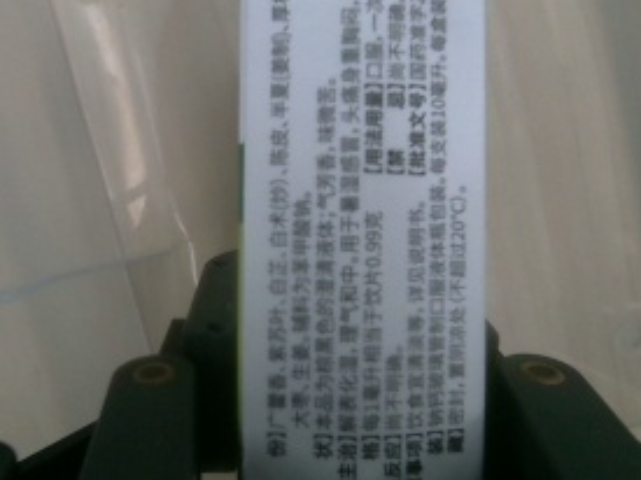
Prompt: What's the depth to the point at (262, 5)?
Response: Looks like 6.3 centimeters.

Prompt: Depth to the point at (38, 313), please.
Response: Around 15.6 centimeters.

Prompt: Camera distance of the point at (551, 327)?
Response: It's roughly 17.4 centimeters from the lens.

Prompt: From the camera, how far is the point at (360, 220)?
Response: About 6.5 centimeters from the camera.

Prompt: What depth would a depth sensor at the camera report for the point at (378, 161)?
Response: The point at (378, 161) sits about 6.6 centimeters away.

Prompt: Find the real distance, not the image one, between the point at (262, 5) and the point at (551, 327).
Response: 15.0 centimeters

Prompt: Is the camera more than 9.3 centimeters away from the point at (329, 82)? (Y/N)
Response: N

